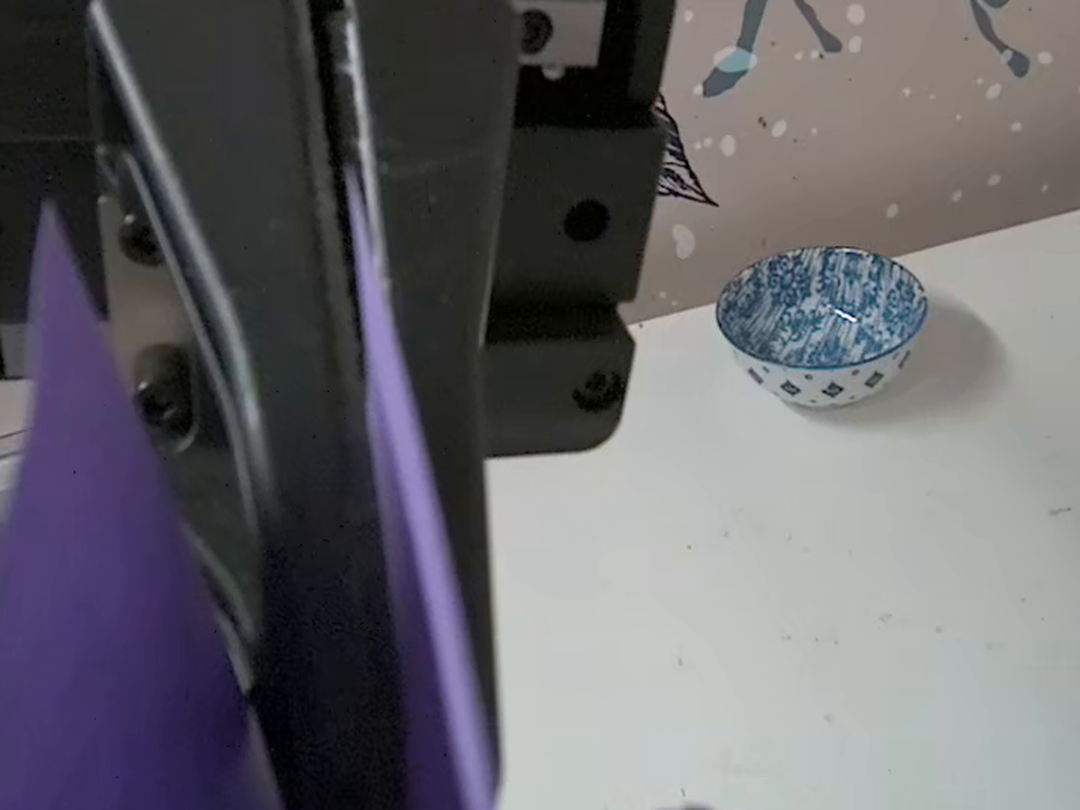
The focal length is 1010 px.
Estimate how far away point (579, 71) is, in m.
0.144
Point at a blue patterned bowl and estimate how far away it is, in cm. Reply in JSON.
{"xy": [820, 313], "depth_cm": 65.2}
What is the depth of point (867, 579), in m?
0.507
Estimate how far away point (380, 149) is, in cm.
9.8
